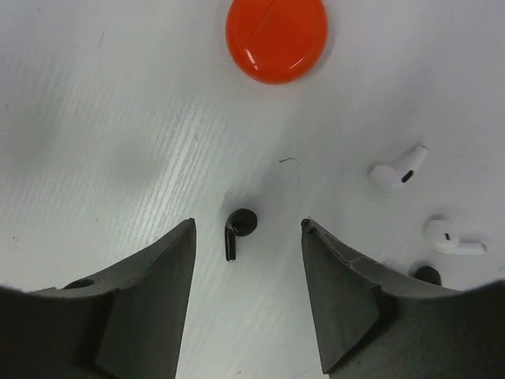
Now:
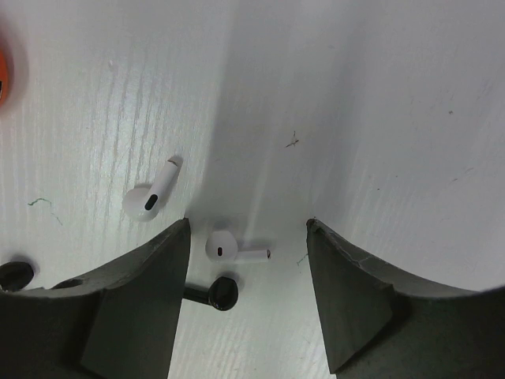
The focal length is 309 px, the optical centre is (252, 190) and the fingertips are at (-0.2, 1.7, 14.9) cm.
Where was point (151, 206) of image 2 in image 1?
[406, 180]
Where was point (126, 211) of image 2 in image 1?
[376, 180]
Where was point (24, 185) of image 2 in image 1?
[286, 142]
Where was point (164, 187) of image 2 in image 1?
[418, 166]
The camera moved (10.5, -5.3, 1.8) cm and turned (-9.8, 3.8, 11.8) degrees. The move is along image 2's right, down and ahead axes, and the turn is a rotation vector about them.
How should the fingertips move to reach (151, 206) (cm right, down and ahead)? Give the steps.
Same point in image 1: (406, 180)
Lens distortion: small
With the camera's turn undone = (406, 180) rotated by (9.8, -3.8, -11.8) degrees = (375, 98)
Shift in x = 375 - 151 = 224 px
Pixels from centre = 375 - 252 = 123 px
Depth = (focal length * move right - pixels from centre * move ahead) / shift = (309 * 10.5 - 123 * 1.8) / 224 = (3244.5 - 221.4) / 224 = 3023.1 / 224 = 13.5 cm
Right of the camera = (x - centre x) * depth / focal length = (151 - 252) * 13.5 / 309 = -4.4 cm
Down from the camera = (y - centre y) * depth / focal length = (206 - 190) * 13.5 / 309 = 0.7 cm
Offset = (right, down, depth) - fingertips = (-4.4, 0.7, 13.5) - (-0.2, 1.7, 14.9) = (-4.2, -1.0, -1.4) cm
Is that point where the fingertips would close? maybe
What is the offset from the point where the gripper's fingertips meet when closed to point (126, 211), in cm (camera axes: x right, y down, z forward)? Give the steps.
Same point in image 1: (376, 180)
Lens distortion: small
With the camera's turn undone = (376, 180) rotated by (9.8, -3.8, -11.8) degrees = (346, 104)
Shift in x = 346 - 126 = 220 px
Pixels from centre = 346 - 252 = 94 px
Depth = (focal length * move right - pixels from centre * move ahead) / shift = (309 * 10.5 - 94 * 1.8) / 220 = (3244.5 - 169.2) / 220 = 3075.3 / 220 = 14.0 cm
Right of the camera = (x - centre x) * depth / focal length = (126 - 252) * 14.0 / 309 = -5.7 cm
Down from the camera = (y - centre y) * depth / focal length = (211 - 190) * 14.0 / 309 = 1.0 cm
Offset = (right, down, depth) - fingertips = (-5.7, 1.0, 14.0) - (-0.2, 1.7, 14.9) = (-5.5, -0.7, -0.9) cm
Is that point where the fingertips would close? no
